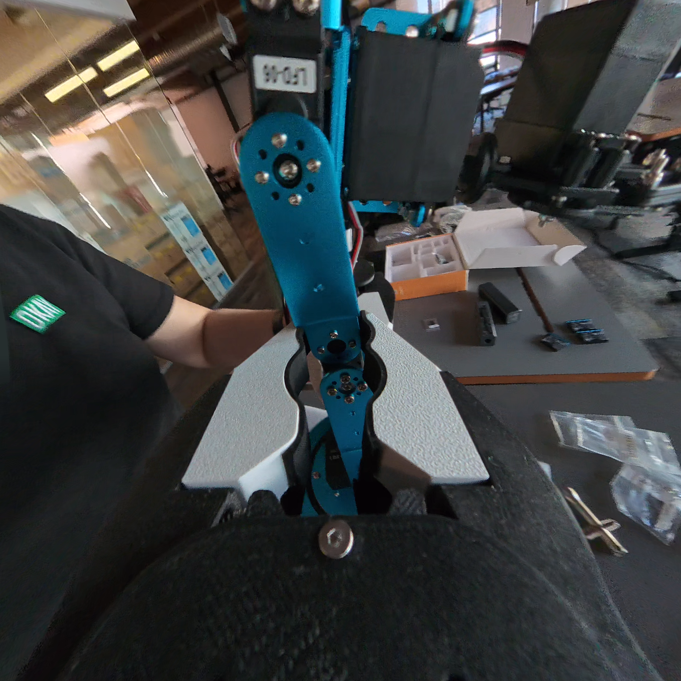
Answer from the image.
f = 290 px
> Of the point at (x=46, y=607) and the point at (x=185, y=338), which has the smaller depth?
point at (x=46, y=607)
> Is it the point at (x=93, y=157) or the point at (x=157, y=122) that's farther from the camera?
point at (x=157, y=122)
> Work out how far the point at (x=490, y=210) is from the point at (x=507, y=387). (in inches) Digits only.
43.2
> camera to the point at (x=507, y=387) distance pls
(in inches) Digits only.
13.1
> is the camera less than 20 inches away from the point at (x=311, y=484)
Yes.
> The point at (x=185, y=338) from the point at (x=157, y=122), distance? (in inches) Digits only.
141.2
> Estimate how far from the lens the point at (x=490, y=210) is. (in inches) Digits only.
45.8
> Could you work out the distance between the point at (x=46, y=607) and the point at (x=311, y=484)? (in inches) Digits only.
9.0
